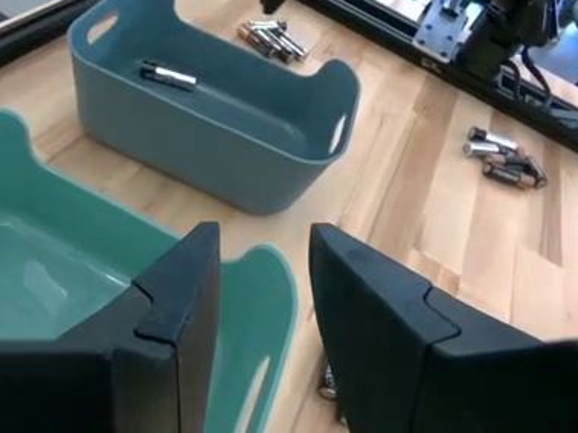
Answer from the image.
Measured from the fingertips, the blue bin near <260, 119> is 0.34 m away.
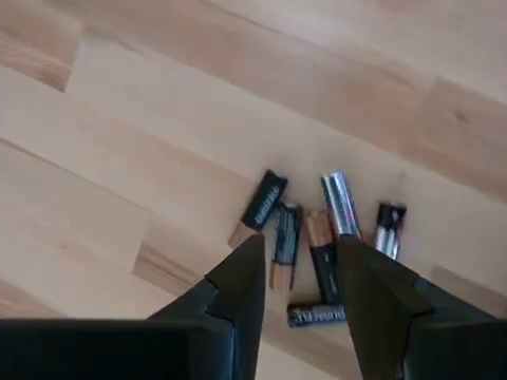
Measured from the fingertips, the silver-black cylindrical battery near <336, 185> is 0.08 m away.
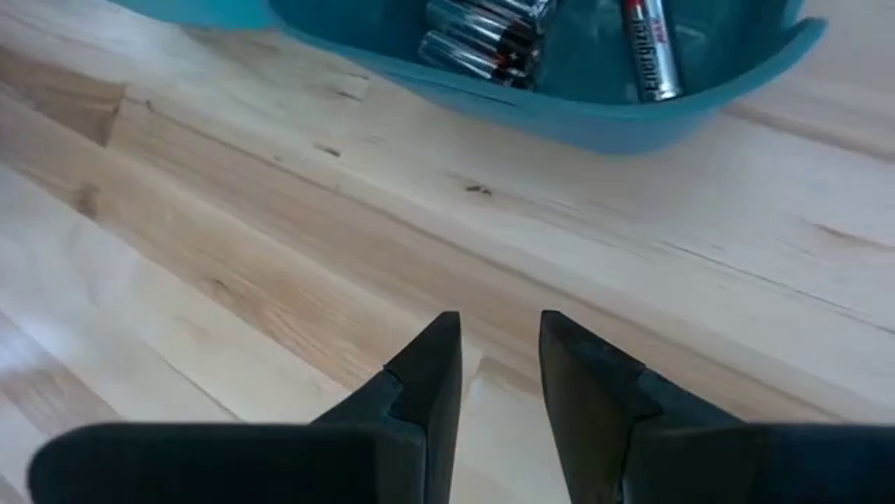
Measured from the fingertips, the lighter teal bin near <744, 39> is 0.12 m away.
